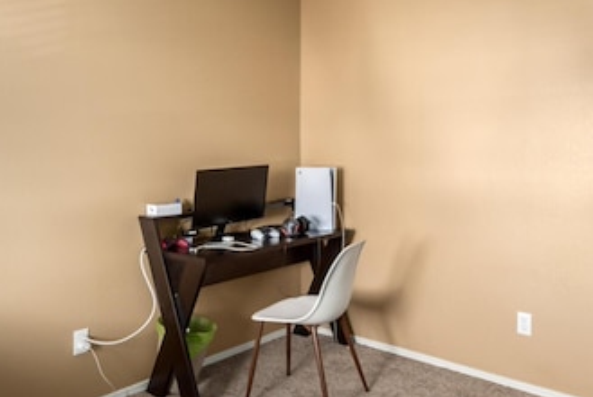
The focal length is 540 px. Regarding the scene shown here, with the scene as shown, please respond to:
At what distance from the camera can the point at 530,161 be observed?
109 inches

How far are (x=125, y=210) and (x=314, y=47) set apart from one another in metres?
1.72

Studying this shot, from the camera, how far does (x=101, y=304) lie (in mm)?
2773

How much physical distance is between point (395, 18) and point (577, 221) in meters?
1.55

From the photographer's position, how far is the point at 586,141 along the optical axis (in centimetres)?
259

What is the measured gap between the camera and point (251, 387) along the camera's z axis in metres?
2.86

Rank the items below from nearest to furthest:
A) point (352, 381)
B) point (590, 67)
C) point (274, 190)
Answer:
point (590, 67) < point (352, 381) < point (274, 190)

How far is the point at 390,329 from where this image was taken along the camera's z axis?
3.43 metres

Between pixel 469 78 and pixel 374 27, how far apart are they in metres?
0.74

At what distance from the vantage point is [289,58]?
12.1 feet

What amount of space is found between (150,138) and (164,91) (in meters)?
0.28

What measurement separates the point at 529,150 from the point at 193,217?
1.78 meters

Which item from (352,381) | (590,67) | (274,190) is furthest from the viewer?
(274,190)

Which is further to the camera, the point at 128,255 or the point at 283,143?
the point at 283,143

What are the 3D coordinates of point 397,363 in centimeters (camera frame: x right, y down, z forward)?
(59, 95, 326)

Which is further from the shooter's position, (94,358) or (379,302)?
(379,302)

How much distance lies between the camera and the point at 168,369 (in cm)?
280

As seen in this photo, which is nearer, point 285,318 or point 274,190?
point 285,318

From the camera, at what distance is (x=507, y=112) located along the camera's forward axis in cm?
284

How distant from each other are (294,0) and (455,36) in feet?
4.08

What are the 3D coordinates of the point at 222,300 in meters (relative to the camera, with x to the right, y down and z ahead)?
(-0.44, 0.60, 3.37)

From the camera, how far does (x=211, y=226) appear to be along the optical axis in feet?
10.0

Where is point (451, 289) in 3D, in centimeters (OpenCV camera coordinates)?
(88, 51, 313)
